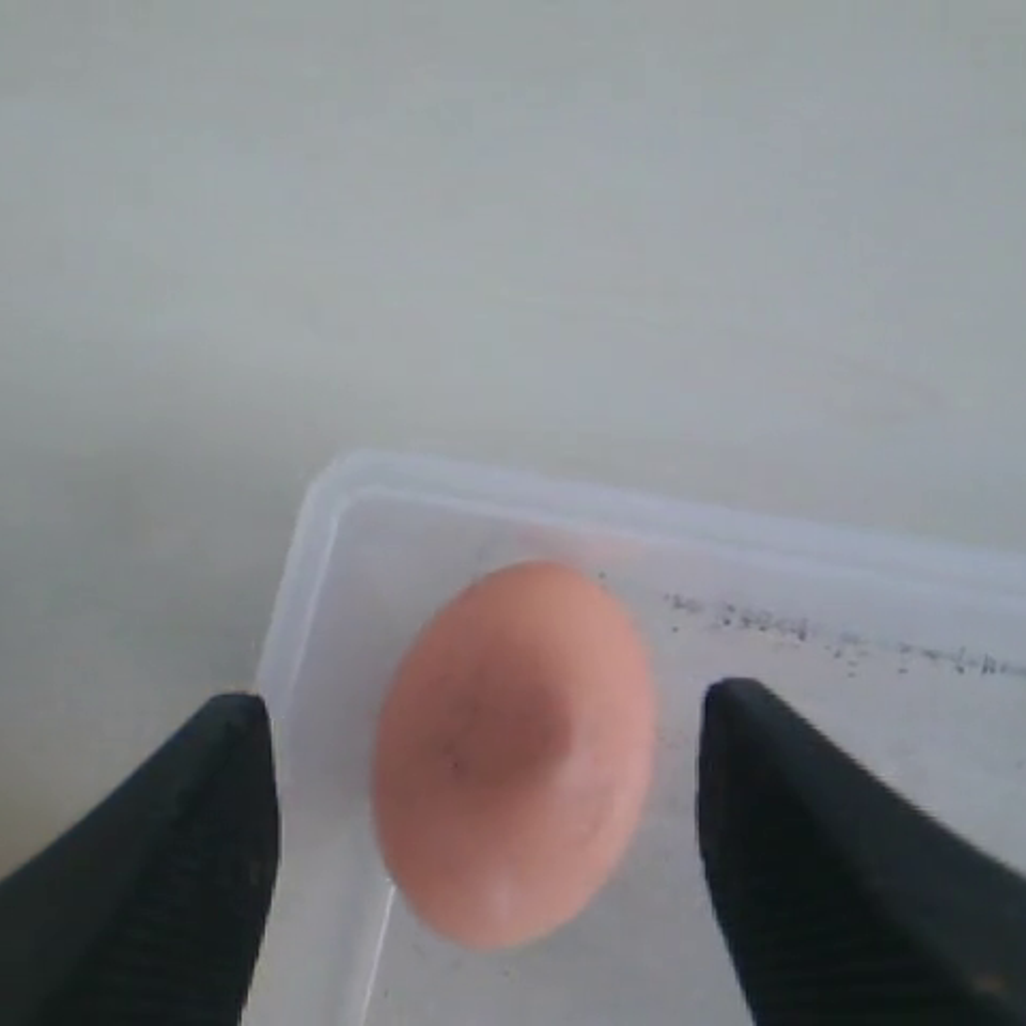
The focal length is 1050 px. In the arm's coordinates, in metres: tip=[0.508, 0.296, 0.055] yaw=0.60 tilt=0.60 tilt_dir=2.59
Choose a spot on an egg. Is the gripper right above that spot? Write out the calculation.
Egg: at (518, 749)
Where the gripper would land: (531, 752)
Gap right in the image ≈ -0.002 m
Gap up in the image ≈ 0.000 m
Image right, in the arm's axes = (cos(yaw), sin(yaw)) = (cos(0.60), sin(0.60)) = (0.825, 0.565)
Image up, in the arm's axes = (-sin(yaw), cos(yaw)) = (-0.565, 0.825)
Move = gap right * image right + gap up * image up = -0.002 * (0.825, 0.565) + 0.000 * (-0.565, 0.825) = (-0.002, -0.001) m
Target = tip + move = (0.508, 0.296) + (-0.002, -0.001) = (0.506, 0.295) m
Length of the move = sqrt((-0.002)^2 + (-0.001)^2) = 0.002 m
Lined up (within 0.02 m)? 0.002 < 0.02, so yes
